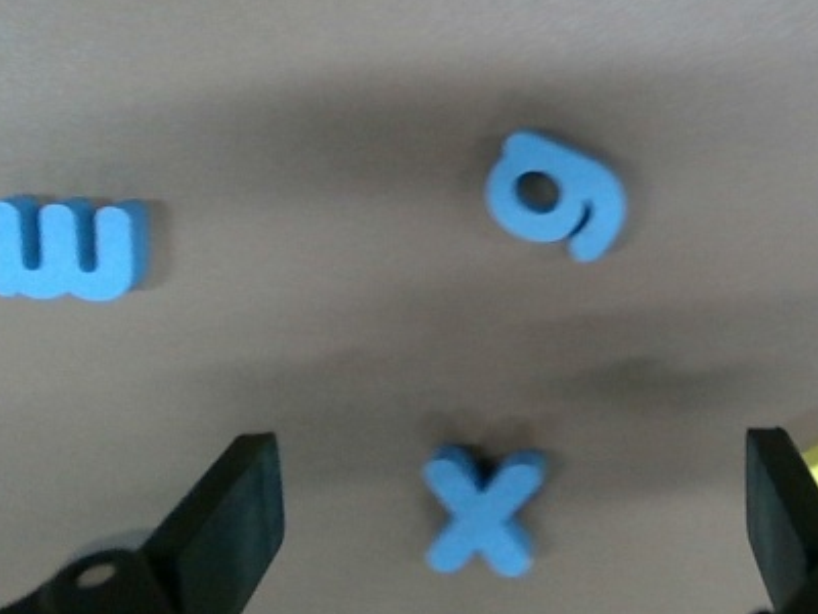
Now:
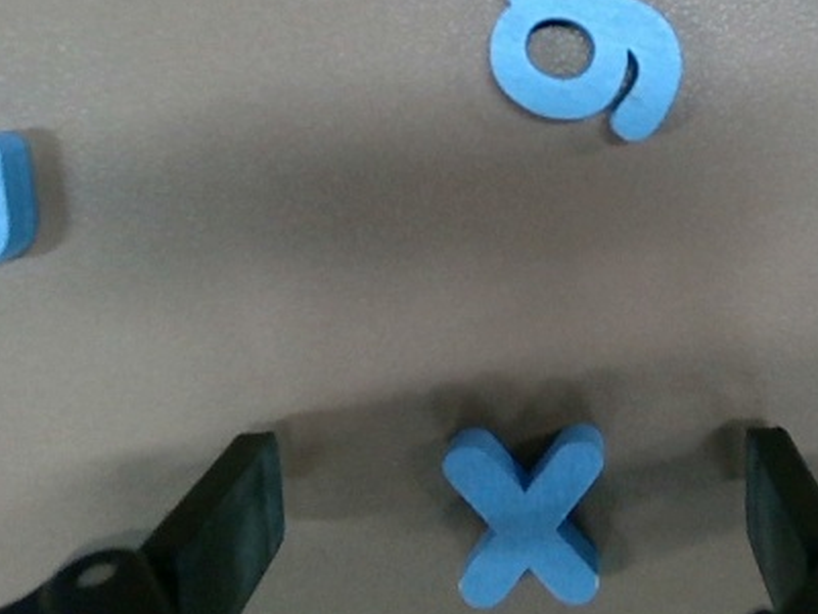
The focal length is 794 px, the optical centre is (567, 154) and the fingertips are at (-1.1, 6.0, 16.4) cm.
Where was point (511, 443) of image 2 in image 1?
[474, 458]
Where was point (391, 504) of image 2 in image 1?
[380, 491]
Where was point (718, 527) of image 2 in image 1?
[620, 532]
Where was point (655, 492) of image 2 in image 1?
[576, 503]
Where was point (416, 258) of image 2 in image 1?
[418, 322]
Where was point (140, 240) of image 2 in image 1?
[222, 287]
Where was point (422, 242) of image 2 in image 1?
[424, 311]
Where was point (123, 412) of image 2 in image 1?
[192, 403]
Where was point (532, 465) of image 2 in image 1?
[488, 475]
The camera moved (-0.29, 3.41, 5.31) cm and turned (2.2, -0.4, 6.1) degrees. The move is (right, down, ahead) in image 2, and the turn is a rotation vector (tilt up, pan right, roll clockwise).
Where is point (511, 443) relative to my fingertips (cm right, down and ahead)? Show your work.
Same point in image 1: (474, 458)
Lens distortion: small
Corrected for the turn = (474, 458) rotated by (-2.2, 0.4, -6.1) degrees = (513, 501)
Disparity in y = 501 - 443 = 58 px
Pixels from centre = 501 - 154 = 347 px
Depth = (focal length · move down - pixels from centre · move ahead) / disparity = (794 · 3.41 - 347 · 5.31) / 58 = (2707.54 - 1842.57) / 58 = 864.97 / 58 = 14.9 cm
Right of the camera = (x - centre x) · depth / focal length = (511 - 567) · 14.9 / 794 = -1.1 cm
Down from the camera = (y - centre y) · depth / focal length = (443 - 154) · 14.9 / 794 = 5.4 cm
From the fingertips = (right, down, depth) - fingertips = (-1.1, 5.4, 14.9) - (-1.1, 6.0, 16.4) = (0.0, -0.6, -1.5) cm
Between the fingers? yes
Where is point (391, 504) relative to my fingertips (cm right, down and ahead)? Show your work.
Same point in image 1: (380, 491)
Lens distortion: small
Corrected for the turn = (380, 491) rotated by (-2.2, 0.4, -6.1) degrees = (422, 545)
Disparity in y = 545 - 504 = 41 px
Pixels from centre = 545 - 154 = 391 px
Depth = (focal length · move down - pixels from centre · move ahead) / disparity = (794 · 3.41 - 391 · 5.31) / 41 = (2707.54 - 2076.21) / 41 = 631.33 / 41 = 15.4 cm
Right of the camera = (x - centre x) · depth / focal length = (391 - 567) · 15.4 / 794 = -3.4 cm
Down from the camera = (y - centre y) · depth / focal length = (504 - 154) · 15.4 / 794 = 6.8 cm
From the fingertips = (right, down, depth) - fingertips = (-3.4, 6.8, 15.4) - (-1.1, 6.0, 16.4) = (-2.3, 0.8, -1.0) cm
Between the fingers? maybe
